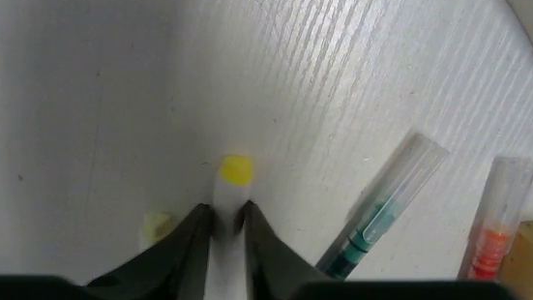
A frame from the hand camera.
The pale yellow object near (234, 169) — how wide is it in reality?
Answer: 1.2 centimeters.
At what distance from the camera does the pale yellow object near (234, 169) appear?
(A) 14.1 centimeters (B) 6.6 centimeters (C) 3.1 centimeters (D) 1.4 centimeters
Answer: (A) 14.1 centimeters
